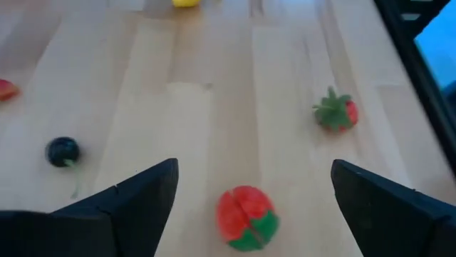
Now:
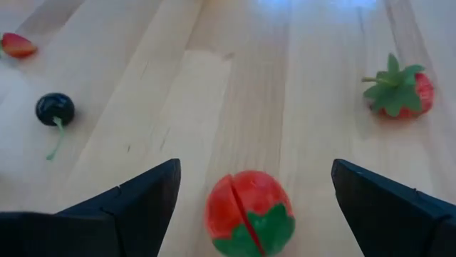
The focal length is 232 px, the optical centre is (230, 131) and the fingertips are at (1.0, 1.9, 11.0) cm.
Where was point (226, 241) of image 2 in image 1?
[237, 239]
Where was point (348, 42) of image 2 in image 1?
[298, 70]
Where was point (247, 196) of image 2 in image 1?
[247, 207]
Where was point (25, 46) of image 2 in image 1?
[7, 89]
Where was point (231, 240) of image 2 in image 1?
[241, 238]
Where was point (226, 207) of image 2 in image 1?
[233, 216]
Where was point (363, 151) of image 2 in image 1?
[317, 157]
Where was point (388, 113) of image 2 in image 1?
[331, 129]
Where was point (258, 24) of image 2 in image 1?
[228, 55]
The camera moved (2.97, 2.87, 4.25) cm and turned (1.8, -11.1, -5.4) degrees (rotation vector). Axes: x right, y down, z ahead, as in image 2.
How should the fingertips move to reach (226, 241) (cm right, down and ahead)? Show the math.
In image 1: (237, 239)
Lens distortion: small
With the camera's turn undone = (237, 239) rotated by (-1.8, 11.1, 5.4) degrees = (272, 253)
Parallax in x = 272 − 226 = 46 px
Pixels from centre = 272 − 230 = 42 px
Depth = (focal length × move right − pixels from centre × move ahead) / parallax = (232 × 2.97 − 42 × 4.25) / 46 = (689.04 − 178.5) / 46 = 510.54 / 46 = 11.1 cm
Right of the camera = (x − centre x) × depth / focal length = (226 − 230) × 11.1 / 232 = -0.2 cm
Down from the camera = (y − centre y) × depth / focal length = (241 − 131) × 11.1 / 232 = 5.3 cm
Offset = (right, down, depth) − fingertips = (-0.2, 5.3, 11.1) − (1.0, 1.9, 11.0) = (-1.2, 3.4, 0.1) cm
Between the fingers? no
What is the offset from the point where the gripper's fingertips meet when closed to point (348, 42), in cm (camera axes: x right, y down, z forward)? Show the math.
In image 1: (298, 70)
Lens distortion: small
With the camera's turn undone = (298, 70) rotated by (-1.8, 11.1, 5.4) degrees = (355, 82)
Parallax in y = 82 − 42 = 40 px
Pixels from centre = 82 − 131 = -49 px
Depth = (focal length × move down − pixels from centre × move ahead) / parallax = (232 × 2.87 − (-49) × 4.25) / 40 = (665.84 − (-208.25)) / 40 = 874.09 / 40 = 21.9 cm
Right of the camera ≈ 11.4 cm
Down from the camera ≈ -8.5 cm
Offset = (right, down, depth) − fingertips = (11.4, -8.5, 21.9) − (1.0, 1.9, 11.0) = (10.4, -10.4, 10.9) cm
Between the fingers? no
